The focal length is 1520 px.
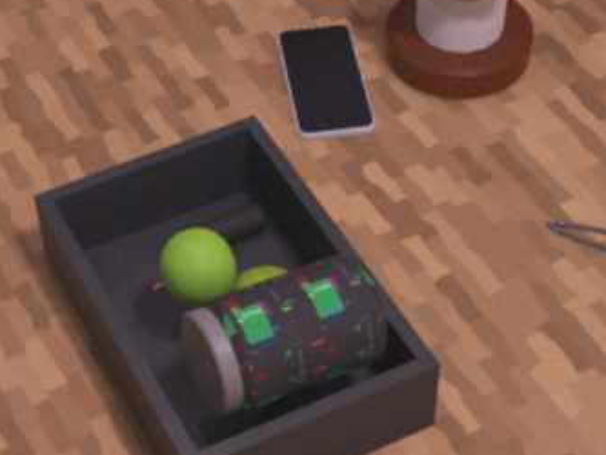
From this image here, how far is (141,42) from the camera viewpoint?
4.809ft

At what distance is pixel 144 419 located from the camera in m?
1.125

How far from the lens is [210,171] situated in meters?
1.287

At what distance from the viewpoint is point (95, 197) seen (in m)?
1.241

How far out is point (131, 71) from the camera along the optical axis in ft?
4.715

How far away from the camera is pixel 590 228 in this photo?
4.232 ft

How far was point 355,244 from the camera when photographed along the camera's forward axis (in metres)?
1.285

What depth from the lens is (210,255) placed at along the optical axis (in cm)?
113.5

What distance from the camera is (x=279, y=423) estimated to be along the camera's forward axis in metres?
1.068
